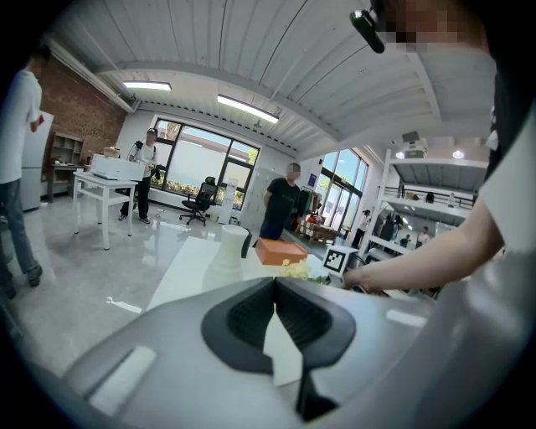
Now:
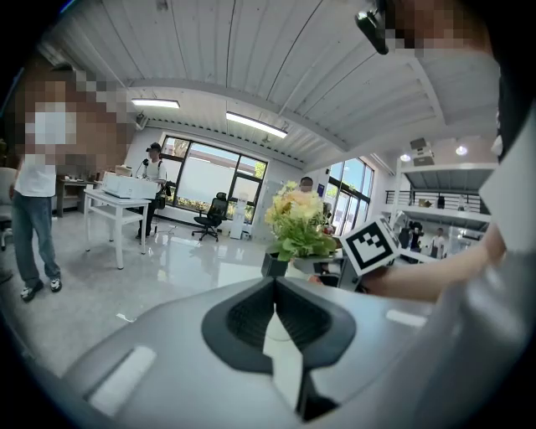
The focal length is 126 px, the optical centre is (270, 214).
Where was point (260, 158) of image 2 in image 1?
[252, 144]
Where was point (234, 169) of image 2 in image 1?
[225, 154]
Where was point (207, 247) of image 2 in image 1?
[195, 232]
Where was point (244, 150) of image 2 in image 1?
[236, 135]
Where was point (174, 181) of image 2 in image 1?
[164, 164]
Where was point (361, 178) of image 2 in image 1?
[354, 172]
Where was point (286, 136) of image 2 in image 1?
[279, 123]
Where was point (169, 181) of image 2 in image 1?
[159, 164]
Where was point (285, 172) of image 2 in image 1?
[277, 159]
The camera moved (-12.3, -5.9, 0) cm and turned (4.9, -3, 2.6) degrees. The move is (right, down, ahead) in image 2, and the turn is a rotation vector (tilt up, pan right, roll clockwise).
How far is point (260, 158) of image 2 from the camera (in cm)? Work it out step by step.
Same point in image 1: (252, 144)
Lens distortion: small
With the camera's turn undone = (252, 144) rotated by (-4.9, 3, -2.6) degrees = (257, 159)
Shift in x = 257 - 260 = -3 px, too small to triangulate
Depth ≈ 384.4 cm
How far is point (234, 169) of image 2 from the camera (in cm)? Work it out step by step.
Same point in image 1: (225, 154)
Lens distortion: small
With the camera's turn undone = (225, 154) rotated by (-4.9, 3, -2.6) degrees = (231, 169)
Shift in x = 231 - 234 = -3 px, too small to triangulate
Depth ≈ 372.6 cm
